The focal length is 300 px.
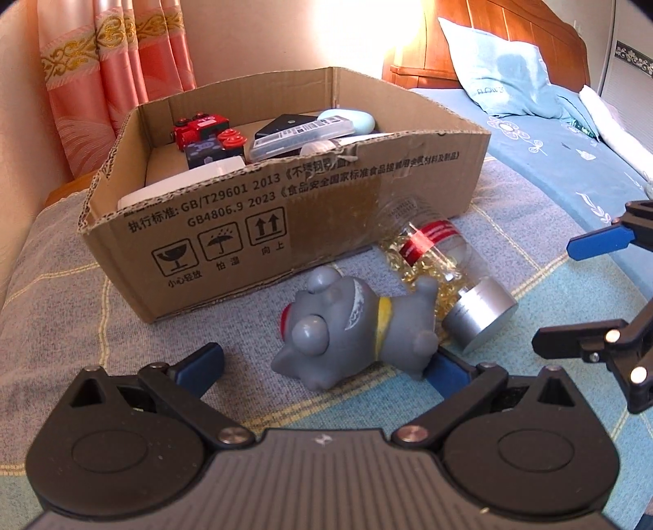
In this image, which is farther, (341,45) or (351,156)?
(341,45)

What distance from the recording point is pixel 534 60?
847mm

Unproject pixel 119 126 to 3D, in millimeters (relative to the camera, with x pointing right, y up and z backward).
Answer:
(-313, 228, -349)

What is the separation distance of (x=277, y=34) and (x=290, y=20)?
0.230ft

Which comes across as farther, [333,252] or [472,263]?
[333,252]

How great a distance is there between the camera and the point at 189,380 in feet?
0.33

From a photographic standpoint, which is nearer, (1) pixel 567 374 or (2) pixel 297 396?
(1) pixel 567 374

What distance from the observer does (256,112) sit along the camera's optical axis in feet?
1.06

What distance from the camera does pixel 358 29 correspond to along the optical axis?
0.84m

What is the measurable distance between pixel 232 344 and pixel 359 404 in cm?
7.2

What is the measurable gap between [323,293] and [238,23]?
1.01 m

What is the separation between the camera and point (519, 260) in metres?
0.20

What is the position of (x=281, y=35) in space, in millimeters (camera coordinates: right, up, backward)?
(-136, 790, -769)

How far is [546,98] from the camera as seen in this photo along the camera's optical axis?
0.89 meters

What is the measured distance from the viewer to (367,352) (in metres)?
0.12

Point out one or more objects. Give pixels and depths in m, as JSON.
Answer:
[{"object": "grey rubber dog toy", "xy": [351, 326], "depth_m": 0.113}, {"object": "cardboard box", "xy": [327, 228], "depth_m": 0.168}, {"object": "pillow", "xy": [498, 82], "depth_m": 0.795}]

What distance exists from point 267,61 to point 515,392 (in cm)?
108.1

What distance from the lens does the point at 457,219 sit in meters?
0.23
